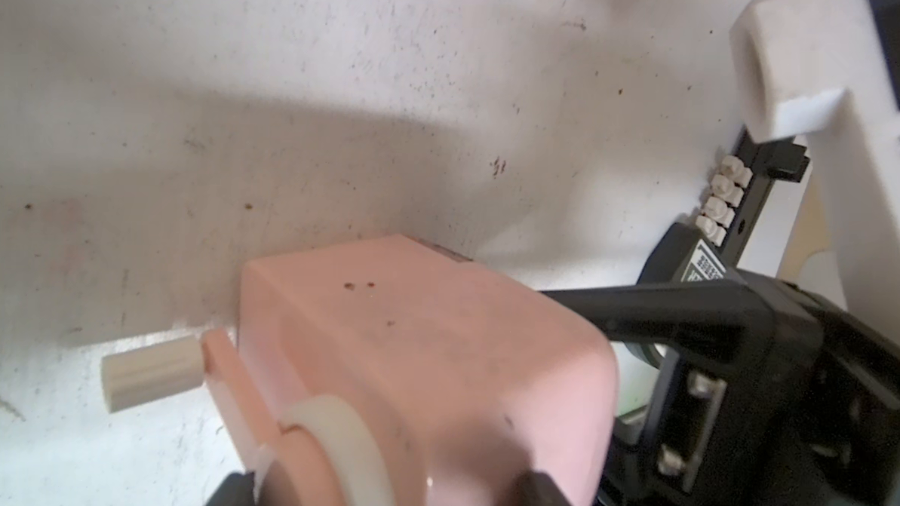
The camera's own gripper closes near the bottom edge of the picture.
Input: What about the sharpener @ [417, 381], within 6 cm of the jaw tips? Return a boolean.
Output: True
